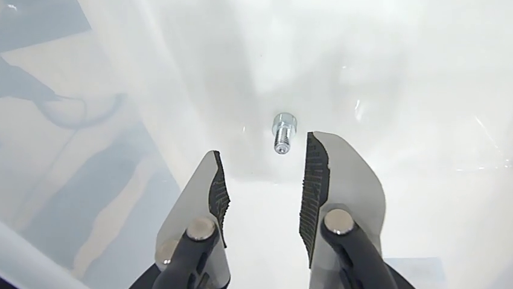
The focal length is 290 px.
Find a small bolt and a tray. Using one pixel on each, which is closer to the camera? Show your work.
Small bolt: at (283, 132), depth ~ 14.4 cm
Tray: at (428, 31), depth ~ 11.4 cm
Depths: 11.4 < 14.4
Answer: tray
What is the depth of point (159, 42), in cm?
12.6
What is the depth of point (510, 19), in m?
0.108
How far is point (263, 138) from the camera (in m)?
0.161
